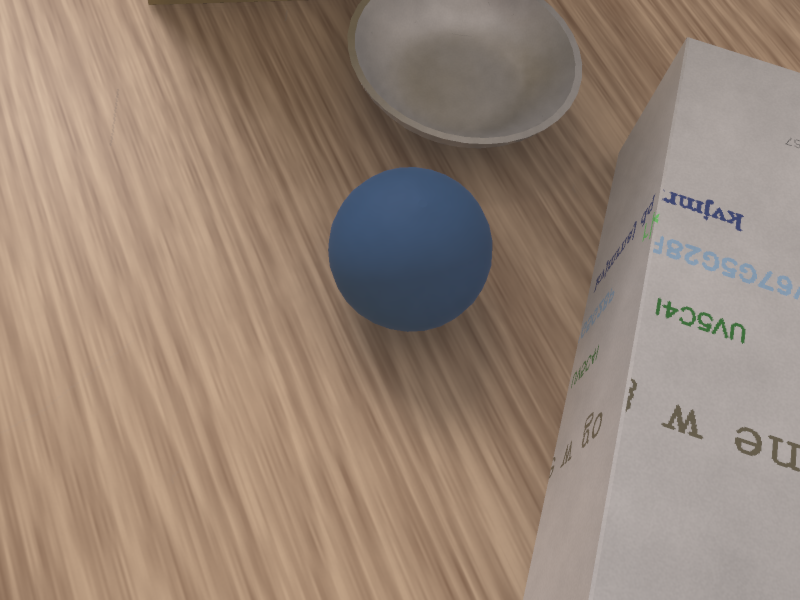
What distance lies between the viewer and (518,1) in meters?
0.352

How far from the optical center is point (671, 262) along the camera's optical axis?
23.8cm

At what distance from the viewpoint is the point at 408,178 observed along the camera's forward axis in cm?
25.7

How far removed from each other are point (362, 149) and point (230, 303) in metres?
0.088

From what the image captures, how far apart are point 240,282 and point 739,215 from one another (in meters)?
0.173

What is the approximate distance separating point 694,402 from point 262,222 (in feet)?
0.560

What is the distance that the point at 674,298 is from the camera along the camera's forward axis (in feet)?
0.760

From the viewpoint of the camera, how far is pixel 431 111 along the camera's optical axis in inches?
13.26

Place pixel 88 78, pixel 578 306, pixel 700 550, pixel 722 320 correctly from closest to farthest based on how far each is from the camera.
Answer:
pixel 700 550
pixel 722 320
pixel 578 306
pixel 88 78

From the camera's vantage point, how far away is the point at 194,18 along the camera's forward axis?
1.147 ft

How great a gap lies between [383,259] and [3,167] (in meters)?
0.160

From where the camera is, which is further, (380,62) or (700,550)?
(380,62)

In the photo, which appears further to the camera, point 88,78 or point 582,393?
point 88,78

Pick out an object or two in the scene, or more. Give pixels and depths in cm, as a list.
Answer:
- bowl (466, 67): 35.1 cm

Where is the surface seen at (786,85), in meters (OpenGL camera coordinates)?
(0.136, 0.076, -0.279)

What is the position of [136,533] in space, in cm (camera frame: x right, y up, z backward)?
(-8.2, -7.3, -24.7)

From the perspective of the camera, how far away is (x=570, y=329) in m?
0.301

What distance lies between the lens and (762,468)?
0.210 m
